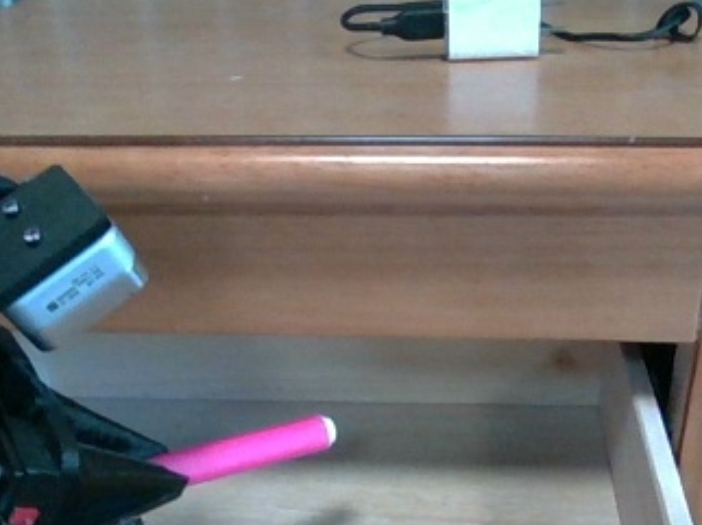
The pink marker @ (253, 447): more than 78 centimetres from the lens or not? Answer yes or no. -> No
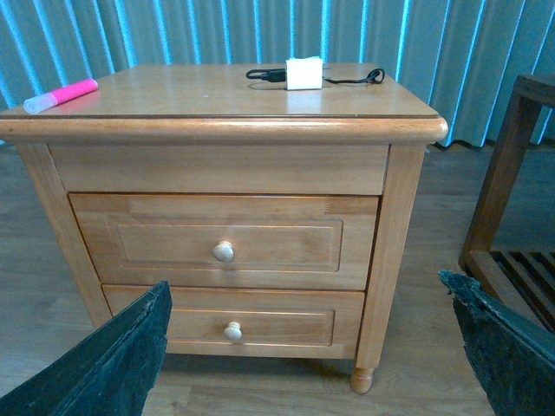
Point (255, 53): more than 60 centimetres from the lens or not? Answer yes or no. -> Yes
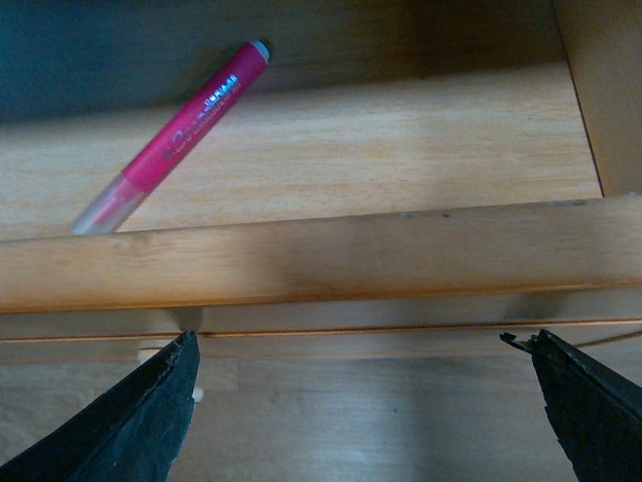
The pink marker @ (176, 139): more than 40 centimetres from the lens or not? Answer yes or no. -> No
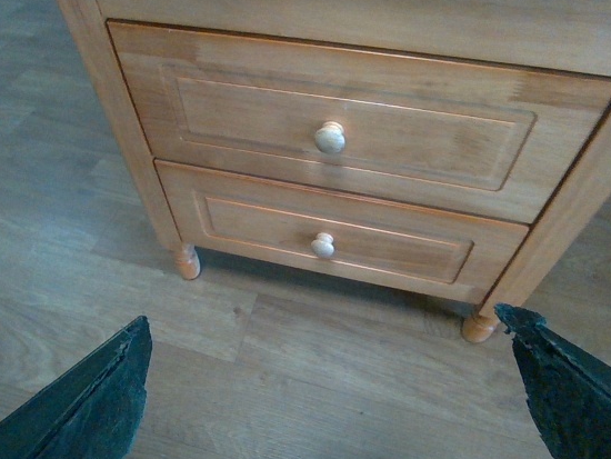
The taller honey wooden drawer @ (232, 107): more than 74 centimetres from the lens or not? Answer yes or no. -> No
